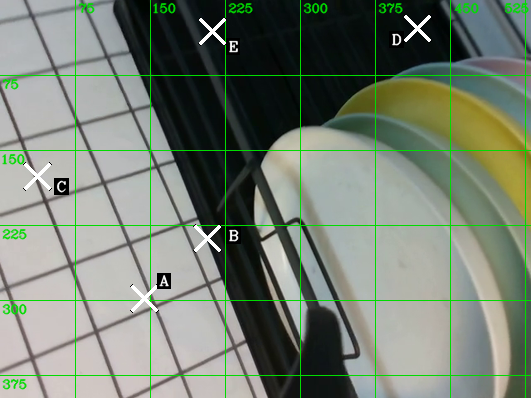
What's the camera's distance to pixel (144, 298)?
32.3 cm
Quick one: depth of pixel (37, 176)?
32.3 cm
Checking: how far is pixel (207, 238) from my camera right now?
34.5 cm
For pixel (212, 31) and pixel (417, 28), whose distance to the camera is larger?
pixel (417, 28)
